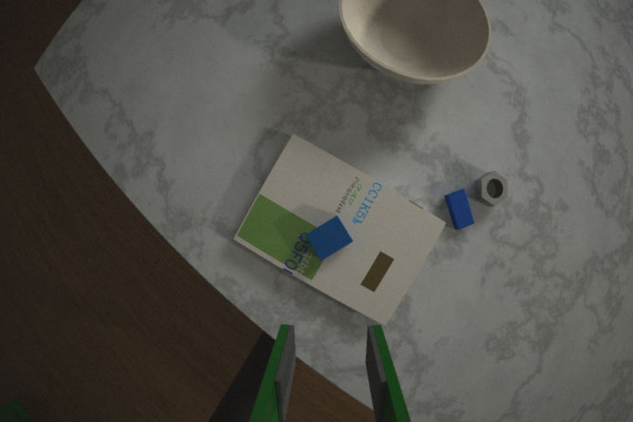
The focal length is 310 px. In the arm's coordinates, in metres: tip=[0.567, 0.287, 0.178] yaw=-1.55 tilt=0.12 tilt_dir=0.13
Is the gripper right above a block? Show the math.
Block: pixel (329, 237)
Where the gripper would land: (333, 273)
Gap right in the picture ≈ -0.004 m
Gap up in the picture ≈ 0.036 m
Picture right, in the arm's axes = (cos(yaw), sin(yaw)) = (cos(-1.55), sin(-1.55)) = (0.021, -1.000)
Picture up, in the arm's axes = (-sin(yaw), cos(yaw)) = (1.000, 0.021)
Move = gap right × picture right + gap up × picture up = -0.004 × (0.021, -1.000) + 0.036 × (1.000, 0.021) = (0.036, 0.005) m
Target = tip + move = (0.567, 0.287) + (0.036, 0.005) = (0.603, 0.292) m
Distance to move = √(0.036² + 0.005²) = 0.036 m
Lined up (within 0.02 m)? 0.036 ≥ 0.02, so no
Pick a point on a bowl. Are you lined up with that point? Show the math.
Bowl: pixel (418, 36)
Where the gripper would land: (333, 273)
Gap right in the picture ≈ 0.096 m
Gap up in the picture ≈ 0.258 m
Picture right, in the arm's axes = (cos(yaw), sin(yaw)) = (cos(-1.55), sin(-1.55)) = (0.021, -1.000)
Picture up, in the arm's axes = (-sin(yaw), cos(yaw)) = (1.000, 0.021)
Move = gap right × picture right + gap up × picture up = 0.096 × (0.021, -1.000) + 0.258 × (1.000, 0.021) = (0.260, -0.091) m
Target = tip + move = (0.567, 0.287) + (0.260, -0.091) = (0.827, 0.196) m
Distance to move = √(0.260² + (-0.091)²) = 0.275 m
Lined up (within 0.02 m)? 0.275 ≥ 0.02, so no
